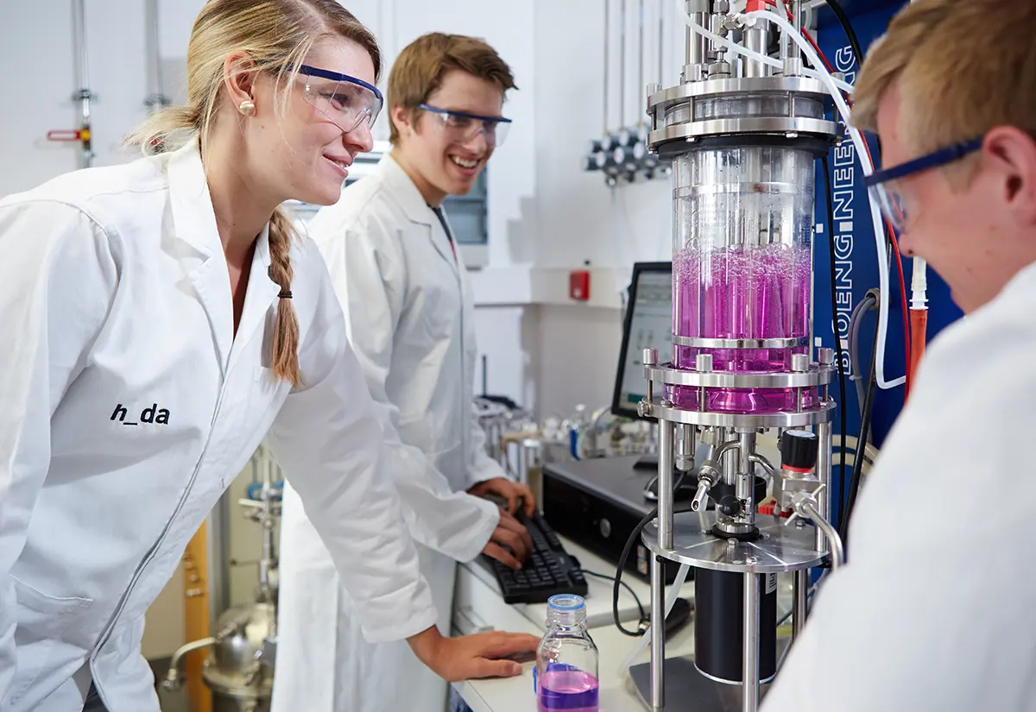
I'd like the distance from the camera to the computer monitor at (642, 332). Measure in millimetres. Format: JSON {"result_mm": 2277}
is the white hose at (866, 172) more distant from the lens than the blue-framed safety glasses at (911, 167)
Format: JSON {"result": true}
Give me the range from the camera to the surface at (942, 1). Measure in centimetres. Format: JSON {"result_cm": 102.8}
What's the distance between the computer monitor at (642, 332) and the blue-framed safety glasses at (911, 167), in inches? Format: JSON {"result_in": 49.1}
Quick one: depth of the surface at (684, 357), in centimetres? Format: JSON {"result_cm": 140.7}
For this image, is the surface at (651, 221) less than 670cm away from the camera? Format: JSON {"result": true}
